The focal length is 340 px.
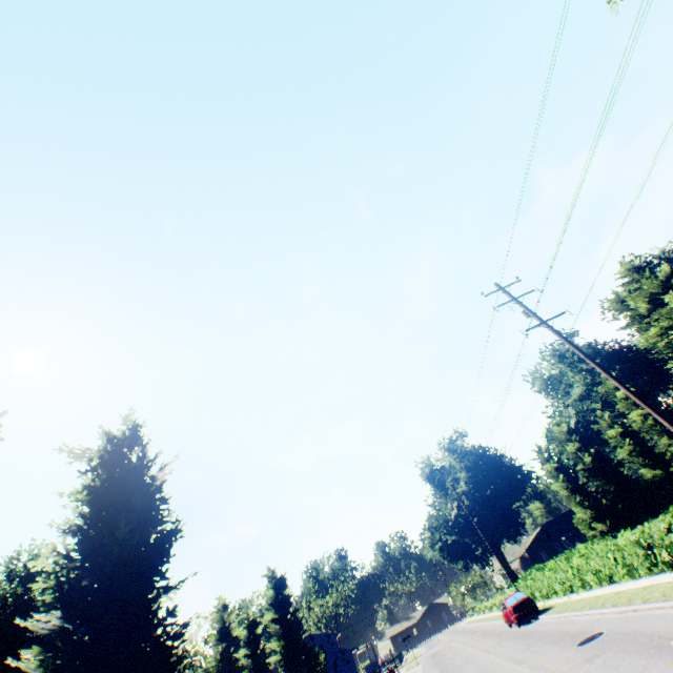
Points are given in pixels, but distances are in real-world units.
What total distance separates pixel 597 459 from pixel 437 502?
91.6 ft

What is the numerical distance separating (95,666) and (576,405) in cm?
6697

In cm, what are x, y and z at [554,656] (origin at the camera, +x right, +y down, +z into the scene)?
(801, 1175, 1235)

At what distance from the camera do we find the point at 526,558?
65812 millimetres

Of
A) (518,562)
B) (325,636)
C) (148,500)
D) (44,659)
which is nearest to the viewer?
(44,659)

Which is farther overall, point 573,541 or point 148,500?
point 573,541

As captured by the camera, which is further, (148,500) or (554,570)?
(554,570)

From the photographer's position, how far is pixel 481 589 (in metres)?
78.7

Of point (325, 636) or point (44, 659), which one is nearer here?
point (44, 659)

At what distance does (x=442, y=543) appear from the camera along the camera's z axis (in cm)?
5506

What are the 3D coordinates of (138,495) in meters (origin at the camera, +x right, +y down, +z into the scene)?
(-5.39, 4.33, 9.15)

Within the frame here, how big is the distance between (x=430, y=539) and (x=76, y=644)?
61.1m

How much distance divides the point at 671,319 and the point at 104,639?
2266 inches

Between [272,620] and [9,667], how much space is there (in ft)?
88.3

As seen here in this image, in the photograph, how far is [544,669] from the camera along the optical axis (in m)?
11.6

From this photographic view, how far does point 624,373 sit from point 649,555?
4891 cm

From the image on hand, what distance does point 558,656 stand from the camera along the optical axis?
12.1 metres

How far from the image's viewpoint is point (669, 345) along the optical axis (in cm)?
4241

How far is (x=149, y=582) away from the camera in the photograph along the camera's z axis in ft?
26.9

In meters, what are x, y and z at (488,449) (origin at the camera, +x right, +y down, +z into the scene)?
(26.39, 19.63, 58.44)

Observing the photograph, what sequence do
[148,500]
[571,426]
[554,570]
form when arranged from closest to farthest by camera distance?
[148,500], [554,570], [571,426]

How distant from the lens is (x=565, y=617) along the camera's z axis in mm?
18078

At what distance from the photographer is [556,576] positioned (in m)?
24.8
